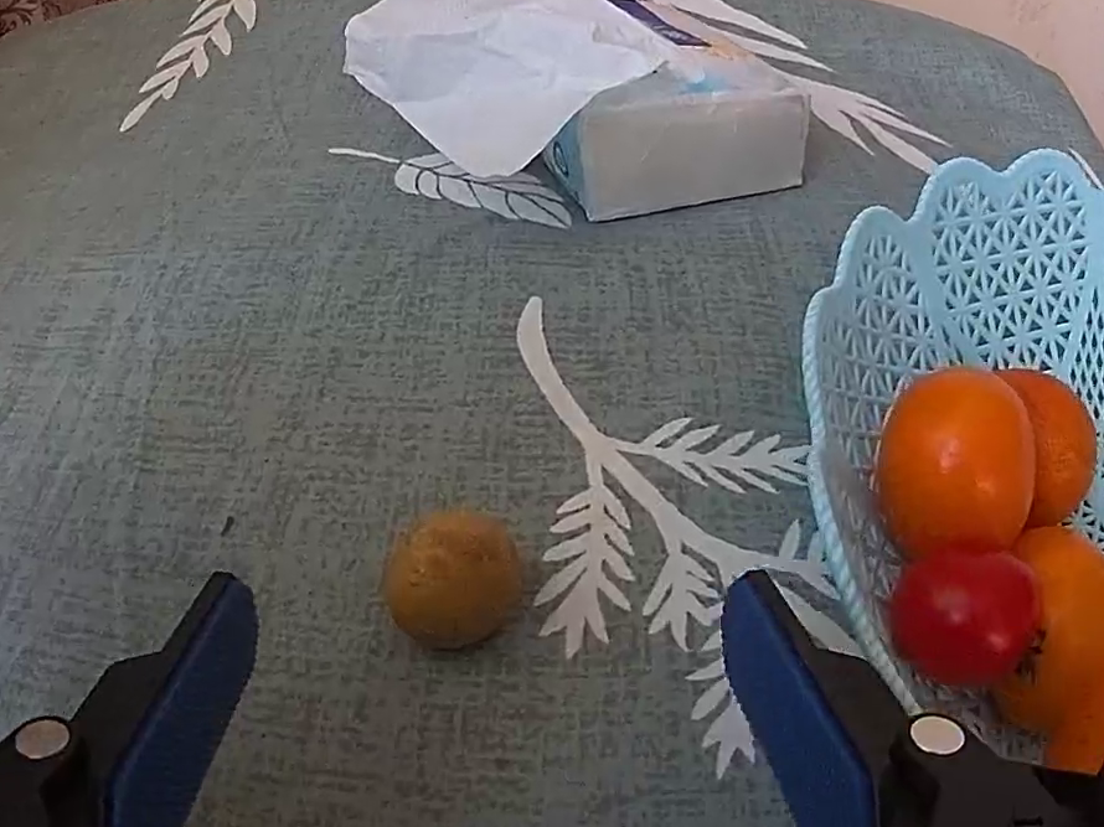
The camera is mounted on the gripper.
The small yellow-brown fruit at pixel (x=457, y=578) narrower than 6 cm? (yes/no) Yes
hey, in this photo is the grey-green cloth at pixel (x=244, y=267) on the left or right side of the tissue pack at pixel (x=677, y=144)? Left
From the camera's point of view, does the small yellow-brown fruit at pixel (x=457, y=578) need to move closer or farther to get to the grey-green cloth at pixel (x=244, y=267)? Farther
